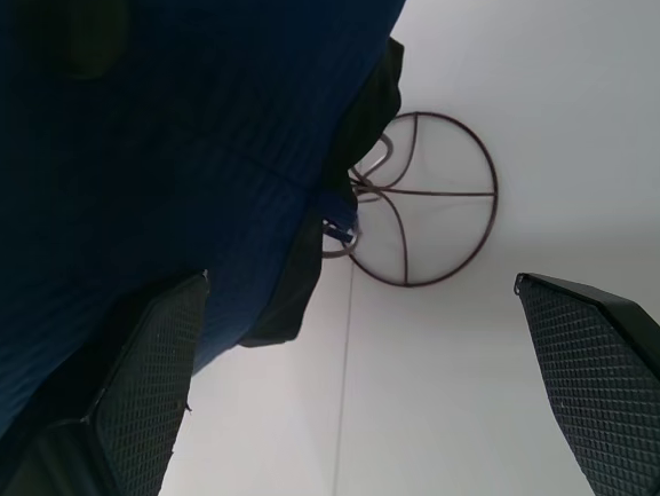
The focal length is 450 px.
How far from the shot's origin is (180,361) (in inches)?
3.31

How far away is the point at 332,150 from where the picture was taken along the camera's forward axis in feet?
0.453

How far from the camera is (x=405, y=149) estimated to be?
39.2cm

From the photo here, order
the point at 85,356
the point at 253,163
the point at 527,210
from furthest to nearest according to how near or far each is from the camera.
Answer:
the point at 527,210 > the point at 253,163 > the point at 85,356

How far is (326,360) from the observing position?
42.7cm

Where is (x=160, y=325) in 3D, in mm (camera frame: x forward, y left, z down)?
(76, 29, 13)

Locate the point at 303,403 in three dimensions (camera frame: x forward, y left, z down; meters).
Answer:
(0.437, 0.026, 0.152)

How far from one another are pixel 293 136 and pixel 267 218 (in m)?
0.022

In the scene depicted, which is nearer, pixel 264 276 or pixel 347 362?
pixel 264 276

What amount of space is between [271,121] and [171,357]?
60 millimetres

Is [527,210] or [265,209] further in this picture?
[527,210]

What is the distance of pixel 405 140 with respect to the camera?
393 millimetres

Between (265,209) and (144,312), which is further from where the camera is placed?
(265,209)

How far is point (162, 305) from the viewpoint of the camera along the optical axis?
0.078 m

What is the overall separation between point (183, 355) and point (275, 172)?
0.052m

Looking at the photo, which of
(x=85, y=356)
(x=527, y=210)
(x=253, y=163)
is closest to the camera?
(x=85, y=356)

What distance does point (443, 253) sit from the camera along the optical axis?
0.370 metres

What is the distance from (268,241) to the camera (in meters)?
0.128

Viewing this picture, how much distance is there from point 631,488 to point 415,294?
1.030 ft

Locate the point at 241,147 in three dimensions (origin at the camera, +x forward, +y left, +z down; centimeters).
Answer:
(10.4, 2.0, -2.3)

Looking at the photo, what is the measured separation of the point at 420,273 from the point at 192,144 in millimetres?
309

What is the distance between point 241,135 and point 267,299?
6.3cm

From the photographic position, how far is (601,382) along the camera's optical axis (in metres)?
0.076
